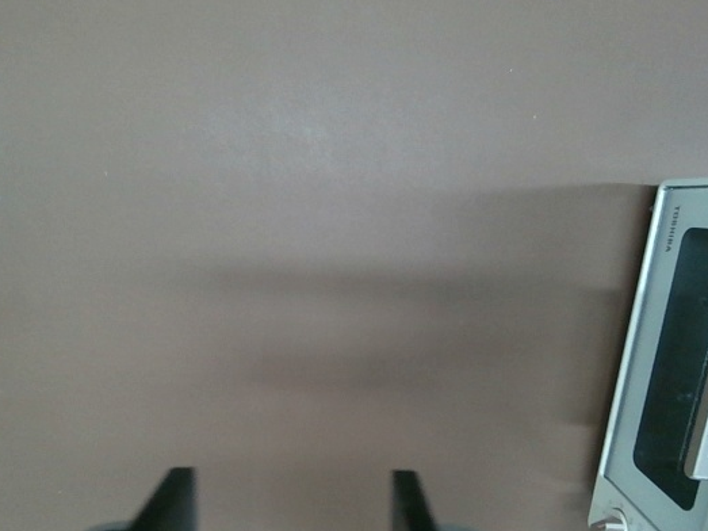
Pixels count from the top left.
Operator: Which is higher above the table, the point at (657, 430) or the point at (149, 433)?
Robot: the point at (657, 430)
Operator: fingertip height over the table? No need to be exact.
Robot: 38cm
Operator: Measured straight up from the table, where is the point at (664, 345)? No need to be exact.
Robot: 6cm
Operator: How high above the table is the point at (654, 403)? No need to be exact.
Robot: 5cm
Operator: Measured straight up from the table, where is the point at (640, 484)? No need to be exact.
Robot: 9cm
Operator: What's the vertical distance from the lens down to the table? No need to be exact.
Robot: 52cm
